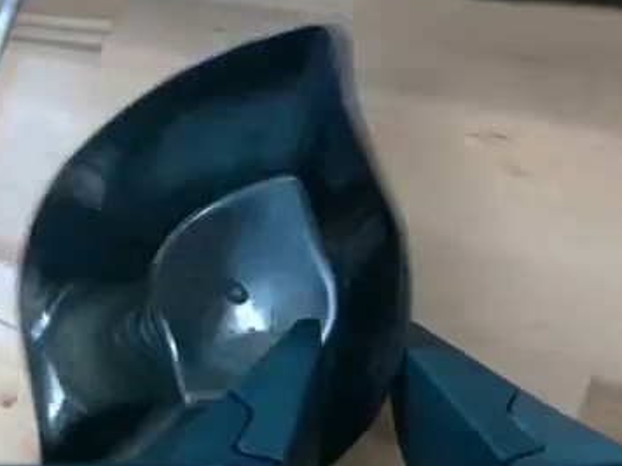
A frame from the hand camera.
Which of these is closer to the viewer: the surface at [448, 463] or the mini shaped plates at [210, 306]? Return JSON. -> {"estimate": "surface at [448, 463]"}
